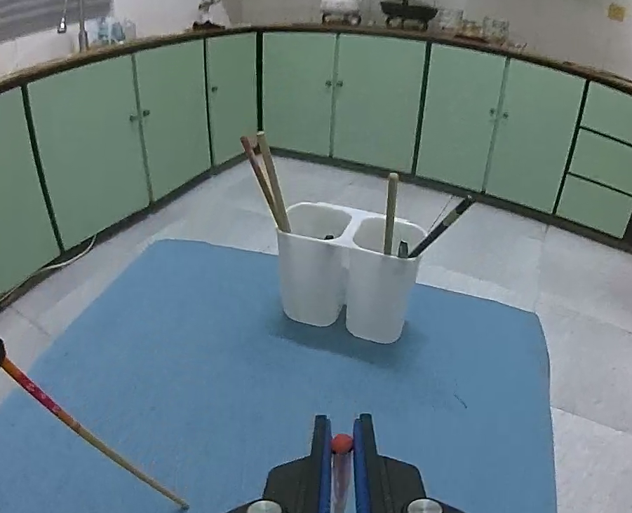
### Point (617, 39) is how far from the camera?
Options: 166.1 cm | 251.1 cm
166.1 cm

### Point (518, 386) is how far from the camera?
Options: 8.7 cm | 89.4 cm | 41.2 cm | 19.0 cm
41.2 cm

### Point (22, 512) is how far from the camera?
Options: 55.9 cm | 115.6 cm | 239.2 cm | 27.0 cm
27.0 cm

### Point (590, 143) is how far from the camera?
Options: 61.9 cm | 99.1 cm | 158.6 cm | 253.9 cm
158.6 cm

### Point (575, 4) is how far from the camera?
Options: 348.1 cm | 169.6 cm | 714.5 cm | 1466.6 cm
169.6 cm

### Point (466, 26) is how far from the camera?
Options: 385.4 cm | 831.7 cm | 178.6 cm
178.6 cm

